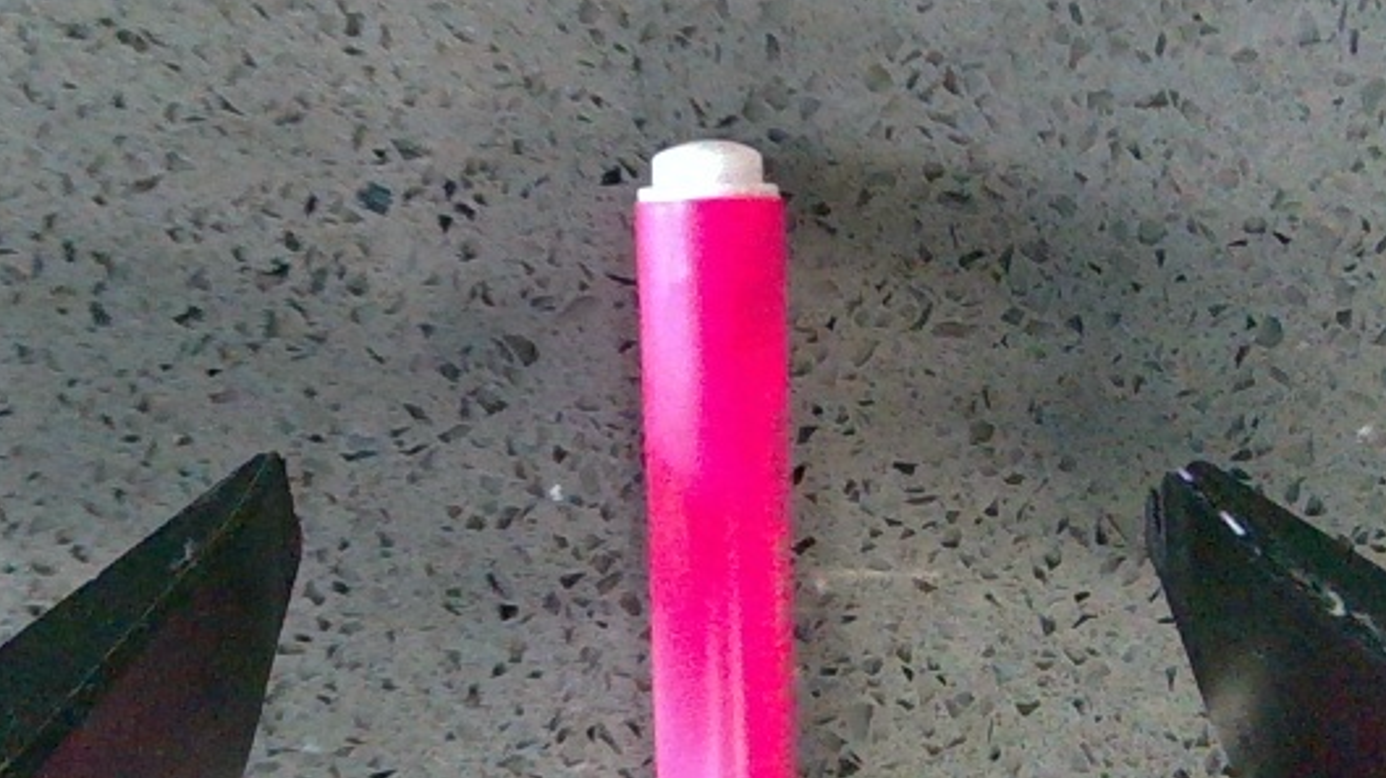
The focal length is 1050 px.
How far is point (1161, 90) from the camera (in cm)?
11.6
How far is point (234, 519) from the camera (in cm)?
8.7
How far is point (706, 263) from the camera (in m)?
0.10
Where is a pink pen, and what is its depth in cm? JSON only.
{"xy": [708, 216], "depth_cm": 10.4}
